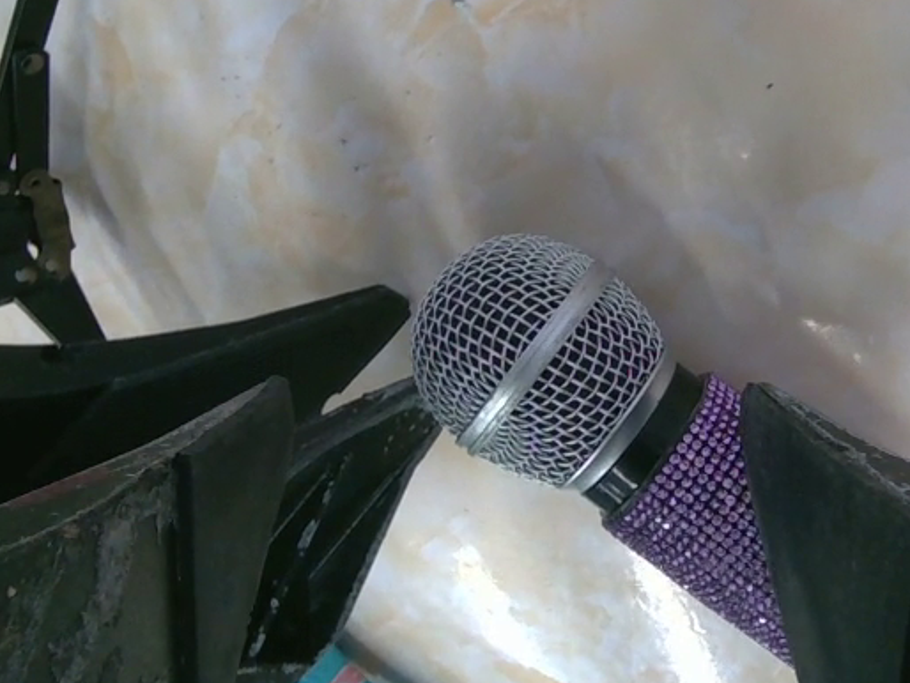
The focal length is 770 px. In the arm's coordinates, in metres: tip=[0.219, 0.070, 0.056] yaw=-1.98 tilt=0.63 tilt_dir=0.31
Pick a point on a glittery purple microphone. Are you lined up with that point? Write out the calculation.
Glittery purple microphone: at (563, 399)
Where the gripper would land, going straight down: (514, 395)
Gap right in the image ≈ 0.009 m
Gap up in the image ≈ 0.001 m
Image right, in the arm's axes = (cos(yaw), sin(yaw)) = (cos(-1.98), sin(-1.98)) = (-0.398, -0.917)
Image up, in the arm's axes = (-sin(yaw), cos(yaw)) = (0.917, -0.398)
Move = gap right × image right + gap up × image up = 0.009 × (-0.398, -0.917) + 0.001 × (0.917, -0.398) = (-0.003, -0.009) m
New position = tip + move = (0.219, 0.070) + (-0.003, -0.009) = (0.216, 0.061) m
Length of the move = √((-0.003)² + (-0.009)²) = 0.009 m
Lined up (within 0.02 m)? 0.009 < 0.02, so yes
